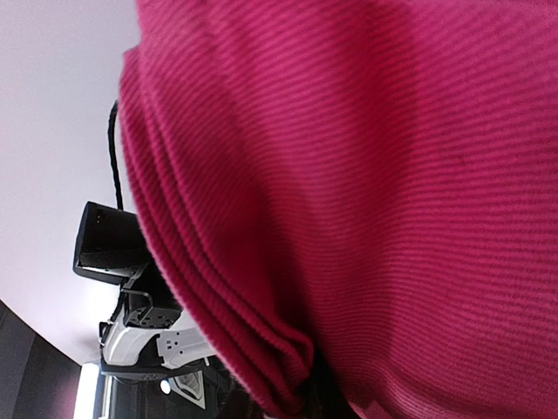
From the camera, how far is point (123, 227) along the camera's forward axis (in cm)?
21.0

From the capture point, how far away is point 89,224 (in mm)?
191

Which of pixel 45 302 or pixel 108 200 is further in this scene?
pixel 45 302

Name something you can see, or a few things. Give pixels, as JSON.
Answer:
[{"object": "cloth", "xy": [366, 175]}]

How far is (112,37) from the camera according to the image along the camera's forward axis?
38.1 cm

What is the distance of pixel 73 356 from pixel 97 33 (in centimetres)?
100.5

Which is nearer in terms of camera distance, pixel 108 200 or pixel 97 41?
pixel 97 41

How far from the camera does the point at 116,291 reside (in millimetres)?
669

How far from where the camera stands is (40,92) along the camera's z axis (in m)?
0.39

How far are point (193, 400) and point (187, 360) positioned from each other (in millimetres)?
3583

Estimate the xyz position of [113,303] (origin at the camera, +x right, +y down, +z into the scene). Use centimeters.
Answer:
(-44.8, 25.6, 68.5)

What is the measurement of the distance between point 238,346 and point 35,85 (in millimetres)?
586

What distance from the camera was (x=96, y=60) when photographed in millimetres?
392

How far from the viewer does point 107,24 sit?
36.6 cm

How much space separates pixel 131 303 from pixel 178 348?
0.745ft

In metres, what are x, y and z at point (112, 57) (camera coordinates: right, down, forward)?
(-0.281, -0.250, 0.397)

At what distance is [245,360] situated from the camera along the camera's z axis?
68 mm

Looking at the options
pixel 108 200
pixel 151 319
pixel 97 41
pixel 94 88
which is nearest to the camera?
pixel 151 319
